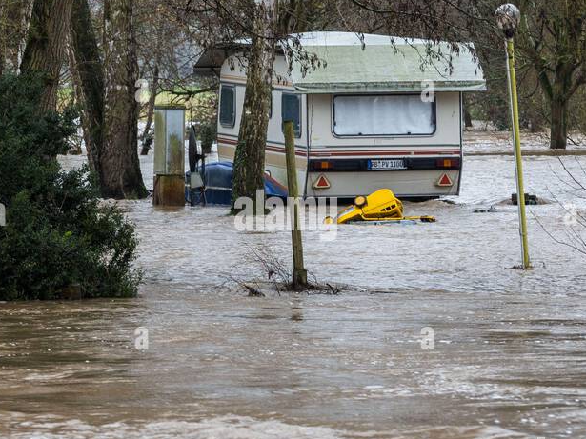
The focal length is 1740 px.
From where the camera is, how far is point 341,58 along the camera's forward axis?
3197 cm

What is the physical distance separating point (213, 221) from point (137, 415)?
2008cm

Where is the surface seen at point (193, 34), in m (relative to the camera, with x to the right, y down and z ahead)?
(-1.57, -2.94, 27.73)

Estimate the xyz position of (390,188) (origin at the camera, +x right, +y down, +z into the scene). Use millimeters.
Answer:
(1813, -586, 32499)

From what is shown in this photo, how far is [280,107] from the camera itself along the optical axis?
108 feet

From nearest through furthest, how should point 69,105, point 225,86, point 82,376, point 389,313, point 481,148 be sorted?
point 82,376, point 389,313, point 69,105, point 225,86, point 481,148

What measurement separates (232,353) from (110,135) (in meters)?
23.5

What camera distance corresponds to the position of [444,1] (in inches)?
711

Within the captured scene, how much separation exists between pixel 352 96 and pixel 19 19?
30.1 ft

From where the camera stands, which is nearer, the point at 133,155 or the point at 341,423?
the point at 341,423

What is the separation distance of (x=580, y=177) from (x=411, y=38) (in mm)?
21391

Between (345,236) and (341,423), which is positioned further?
(345,236)

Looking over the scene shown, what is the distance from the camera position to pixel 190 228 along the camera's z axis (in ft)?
91.9

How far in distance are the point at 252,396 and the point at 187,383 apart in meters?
0.75

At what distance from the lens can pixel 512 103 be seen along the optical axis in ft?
66.3

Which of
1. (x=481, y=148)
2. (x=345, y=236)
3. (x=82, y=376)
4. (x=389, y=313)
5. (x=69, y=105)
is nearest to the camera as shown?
(x=82, y=376)

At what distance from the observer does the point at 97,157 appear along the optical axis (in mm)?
36055

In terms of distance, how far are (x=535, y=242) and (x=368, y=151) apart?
8.16 meters

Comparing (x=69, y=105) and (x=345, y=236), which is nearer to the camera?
(x=69, y=105)

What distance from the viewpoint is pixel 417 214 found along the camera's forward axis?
98.6 ft

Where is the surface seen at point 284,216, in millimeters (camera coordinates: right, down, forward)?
(-150, -49, 30368)

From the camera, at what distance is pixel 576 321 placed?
1482cm

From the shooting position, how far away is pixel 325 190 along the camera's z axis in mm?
32243
